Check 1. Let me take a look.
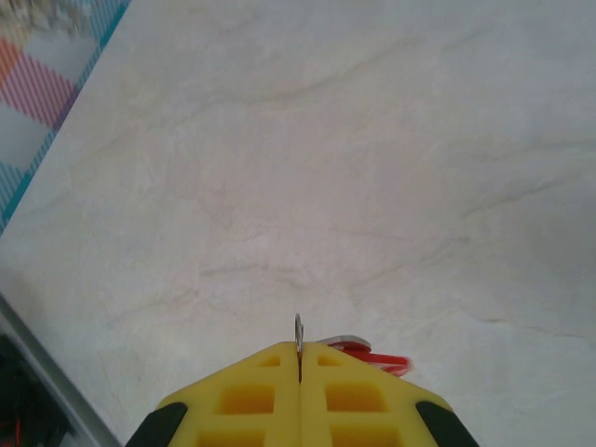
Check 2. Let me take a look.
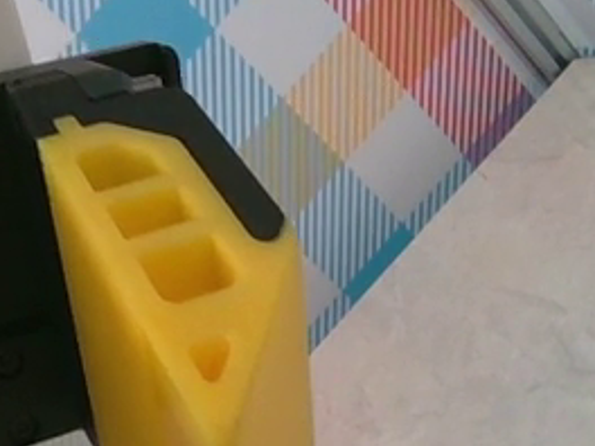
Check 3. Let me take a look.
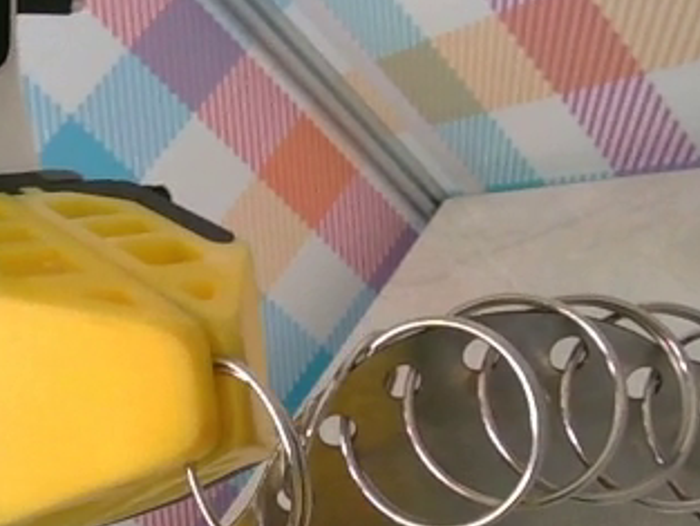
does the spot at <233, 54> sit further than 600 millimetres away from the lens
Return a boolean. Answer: true
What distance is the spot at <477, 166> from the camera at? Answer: 910 millimetres
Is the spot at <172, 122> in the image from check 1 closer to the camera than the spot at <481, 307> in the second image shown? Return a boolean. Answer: true
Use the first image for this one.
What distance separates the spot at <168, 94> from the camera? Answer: 471 millimetres
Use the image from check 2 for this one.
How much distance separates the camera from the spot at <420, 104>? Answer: 893 millimetres
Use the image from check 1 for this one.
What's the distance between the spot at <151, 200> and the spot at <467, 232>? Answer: 330 millimetres
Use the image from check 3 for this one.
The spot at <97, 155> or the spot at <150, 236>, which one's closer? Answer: the spot at <150, 236>
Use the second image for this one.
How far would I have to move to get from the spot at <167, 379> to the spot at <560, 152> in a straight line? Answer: 713 millimetres
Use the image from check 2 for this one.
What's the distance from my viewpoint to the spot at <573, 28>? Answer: 879 millimetres
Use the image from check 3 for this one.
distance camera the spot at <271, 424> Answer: 103 millimetres
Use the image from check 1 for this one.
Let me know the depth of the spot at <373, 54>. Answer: 335 millimetres
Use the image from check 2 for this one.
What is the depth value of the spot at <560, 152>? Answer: 774 millimetres
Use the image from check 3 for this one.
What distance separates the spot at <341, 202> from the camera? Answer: 958 millimetres
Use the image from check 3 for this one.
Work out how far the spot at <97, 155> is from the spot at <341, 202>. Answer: 269 millimetres
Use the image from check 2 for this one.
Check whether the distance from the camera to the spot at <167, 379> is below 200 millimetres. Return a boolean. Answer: true
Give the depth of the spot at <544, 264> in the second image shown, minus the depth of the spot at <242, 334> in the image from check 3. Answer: 580 millimetres
